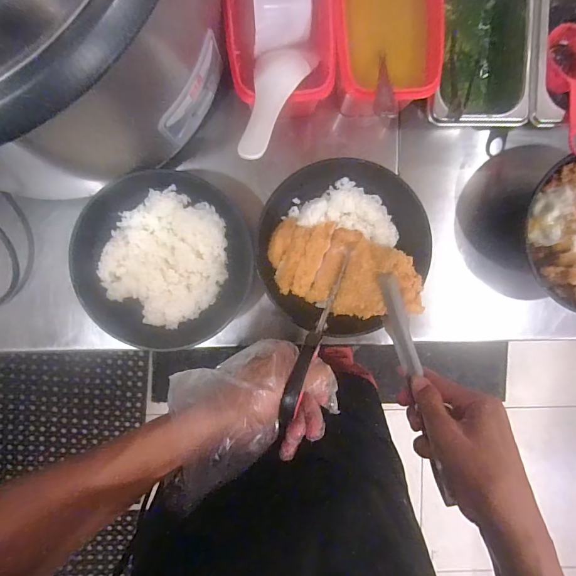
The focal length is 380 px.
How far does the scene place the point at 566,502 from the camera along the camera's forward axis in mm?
1340

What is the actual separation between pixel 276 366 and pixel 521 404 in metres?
1.371

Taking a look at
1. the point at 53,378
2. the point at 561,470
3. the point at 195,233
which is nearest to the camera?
the point at 195,233

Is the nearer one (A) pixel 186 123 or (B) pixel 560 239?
(A) pixel 186 123

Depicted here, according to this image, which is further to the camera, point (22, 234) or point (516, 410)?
point (516, 410)

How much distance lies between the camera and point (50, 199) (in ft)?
1.486

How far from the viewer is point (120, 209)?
408 mm

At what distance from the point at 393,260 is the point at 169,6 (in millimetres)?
304

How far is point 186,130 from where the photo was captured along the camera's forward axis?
38.2cm

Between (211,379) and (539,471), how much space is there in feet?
5.083

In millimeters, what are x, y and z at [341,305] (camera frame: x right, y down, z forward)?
(56, 18, 396)

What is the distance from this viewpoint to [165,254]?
0.429m

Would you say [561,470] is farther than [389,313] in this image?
Yes

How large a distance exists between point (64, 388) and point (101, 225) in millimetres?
553

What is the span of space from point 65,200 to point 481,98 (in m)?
0.507

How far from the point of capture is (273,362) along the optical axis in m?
0.311

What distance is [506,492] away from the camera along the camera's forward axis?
0.262 meters

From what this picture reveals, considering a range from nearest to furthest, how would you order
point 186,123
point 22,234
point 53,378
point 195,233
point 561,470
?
point 186,123 → point 195,233 → point 22,234 → point 53,378 → point 561,470

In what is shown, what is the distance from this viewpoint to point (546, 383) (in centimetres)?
132.9

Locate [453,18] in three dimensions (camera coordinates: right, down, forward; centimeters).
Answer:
(18.6, -30.3, 42.9)

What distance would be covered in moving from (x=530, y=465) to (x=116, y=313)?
5.126 ft

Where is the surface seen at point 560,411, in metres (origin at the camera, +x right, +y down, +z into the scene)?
(0.957, 0.436, 1.340)

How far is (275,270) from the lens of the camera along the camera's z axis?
412 mm
